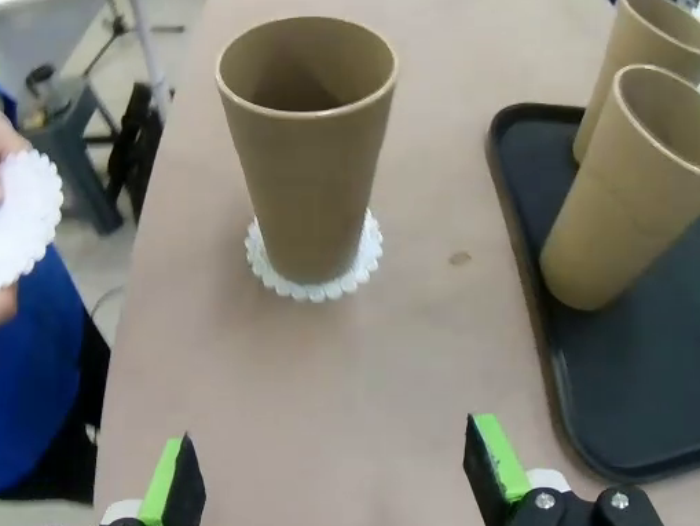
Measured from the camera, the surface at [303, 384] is 29.8 centimetres away.
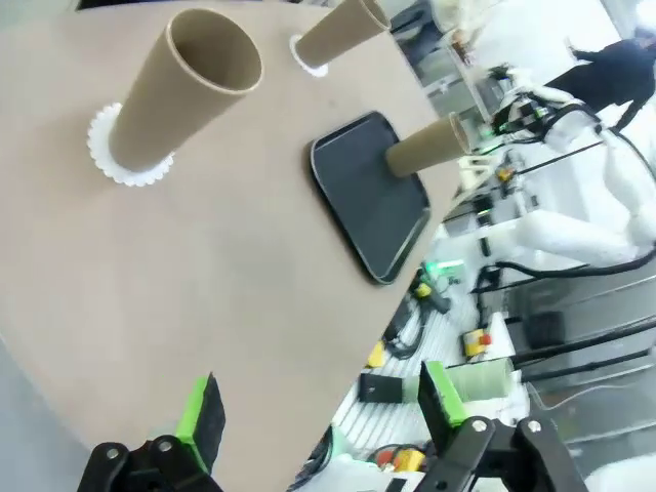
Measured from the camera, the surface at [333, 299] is 50.4 centimetres away.
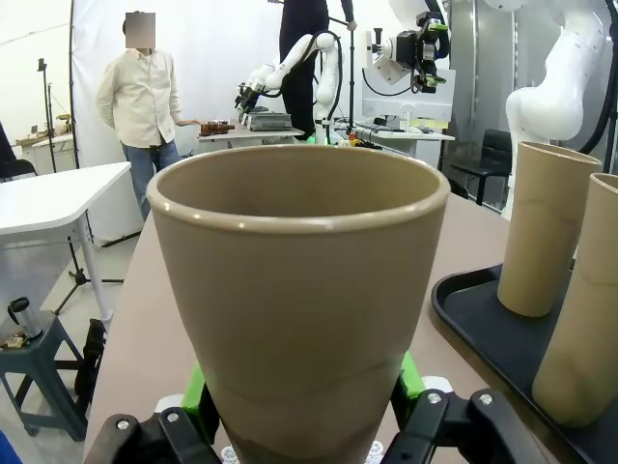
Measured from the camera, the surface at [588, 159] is 24.8 centimetres away.
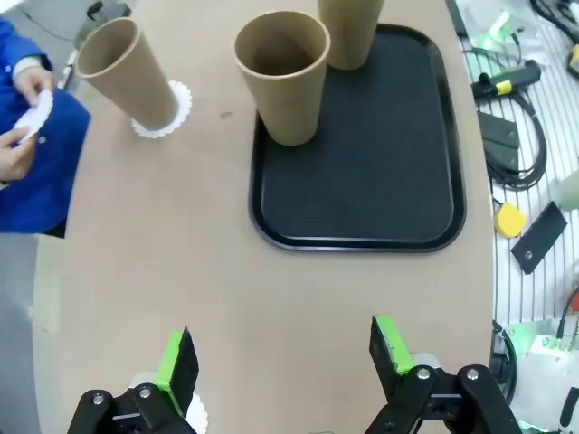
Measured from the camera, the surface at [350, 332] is 35.4 centimetres away.
